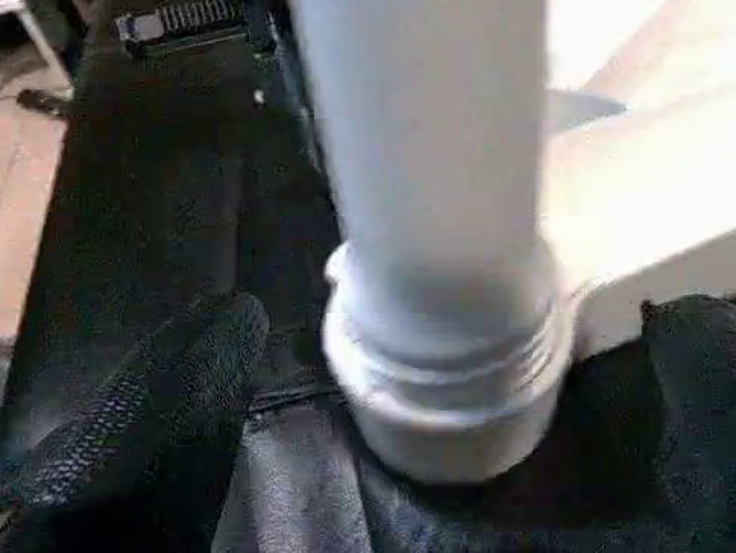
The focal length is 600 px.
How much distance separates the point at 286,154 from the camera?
0.274m

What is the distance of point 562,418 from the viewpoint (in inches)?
6.84

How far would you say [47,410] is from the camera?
198 millimetres

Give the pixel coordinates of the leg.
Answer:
(427, 128)

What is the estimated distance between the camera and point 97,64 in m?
0.347

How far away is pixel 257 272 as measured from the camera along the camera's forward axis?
9.12 inches

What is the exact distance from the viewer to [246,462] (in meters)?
0.181

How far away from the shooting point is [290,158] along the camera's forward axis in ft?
0.892
